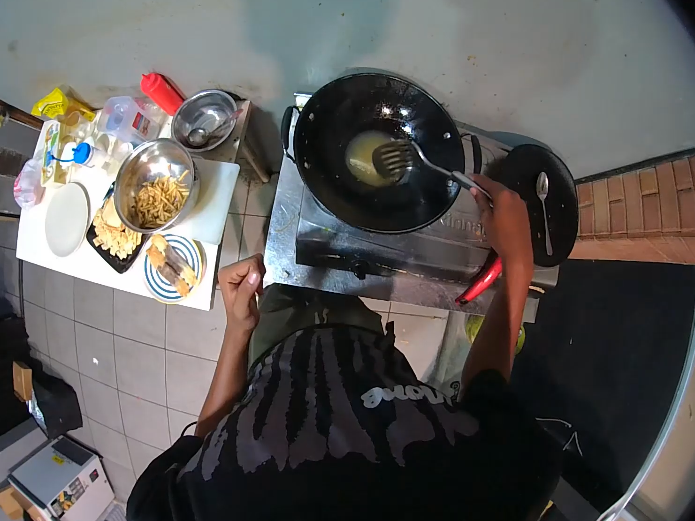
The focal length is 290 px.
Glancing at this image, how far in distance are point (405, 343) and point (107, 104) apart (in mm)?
1622

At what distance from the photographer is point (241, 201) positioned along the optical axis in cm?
141.3

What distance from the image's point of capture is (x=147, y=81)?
0.481 meters

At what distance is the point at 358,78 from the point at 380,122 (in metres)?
0.102

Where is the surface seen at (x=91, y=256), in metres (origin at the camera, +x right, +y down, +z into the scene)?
(-0.770, -0.019, 0.618)

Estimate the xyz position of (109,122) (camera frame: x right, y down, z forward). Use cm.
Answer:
(-76.5, -47.9, 63.0)

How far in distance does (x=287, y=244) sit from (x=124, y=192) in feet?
1.419

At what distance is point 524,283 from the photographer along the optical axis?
13.48 inches

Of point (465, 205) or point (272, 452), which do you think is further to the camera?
point (465, 205)

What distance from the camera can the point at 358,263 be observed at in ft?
2.039

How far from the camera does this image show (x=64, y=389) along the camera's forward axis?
1244 mm

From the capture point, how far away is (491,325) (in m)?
0.381

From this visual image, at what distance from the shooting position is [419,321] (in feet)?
5.016

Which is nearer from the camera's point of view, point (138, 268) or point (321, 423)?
point (321, 423)

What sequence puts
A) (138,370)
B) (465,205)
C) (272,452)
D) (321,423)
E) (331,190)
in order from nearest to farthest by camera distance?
(272,452) → (321,423) → (331,190) → (465,205) → (138,370)

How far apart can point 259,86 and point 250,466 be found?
0.781 m

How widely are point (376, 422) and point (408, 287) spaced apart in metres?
0.515

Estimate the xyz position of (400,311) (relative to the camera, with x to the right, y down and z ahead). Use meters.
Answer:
(0.296, 0.277, 1.551)

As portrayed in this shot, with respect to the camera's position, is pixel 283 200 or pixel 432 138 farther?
pixel 283 200

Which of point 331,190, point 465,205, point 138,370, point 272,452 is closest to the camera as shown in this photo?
point 272,452

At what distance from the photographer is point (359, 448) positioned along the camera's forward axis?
0.204 meters

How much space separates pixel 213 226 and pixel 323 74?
440 mm

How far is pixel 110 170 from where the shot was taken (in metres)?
0.645
